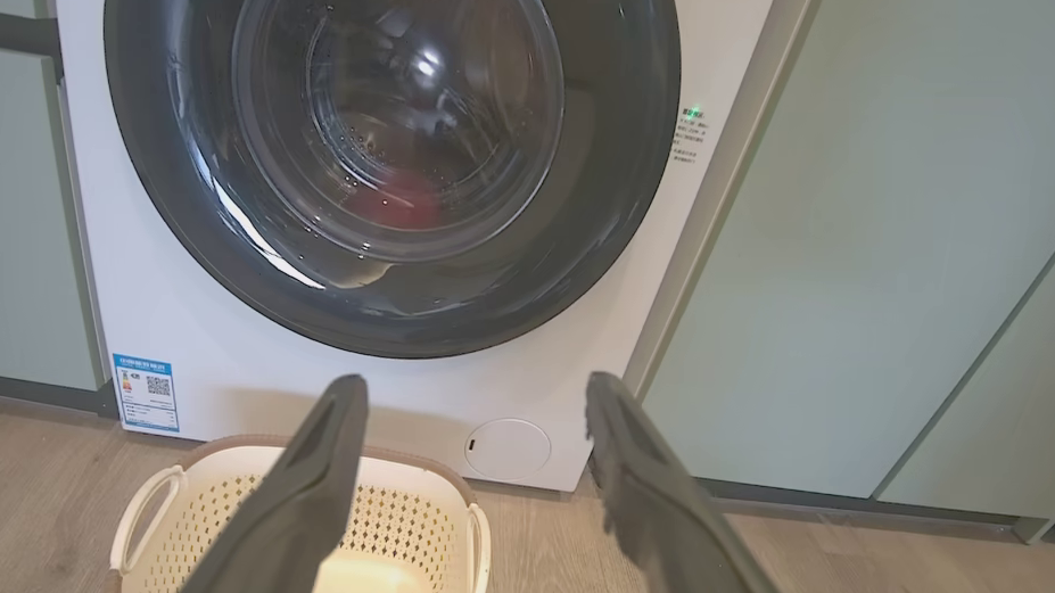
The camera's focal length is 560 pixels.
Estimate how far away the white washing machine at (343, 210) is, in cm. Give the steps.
Physical size ~ 61.7 cm
Endpoints: (82, 210), (687, 210)
Apparent size = 687 - 82 = 605 px
Depth = focal length * physical size / apparent size = 560 * 61.7 / 605 = 57.1 cm
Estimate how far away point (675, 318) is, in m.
0.644
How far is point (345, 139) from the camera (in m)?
0.554
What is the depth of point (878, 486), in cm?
81.6
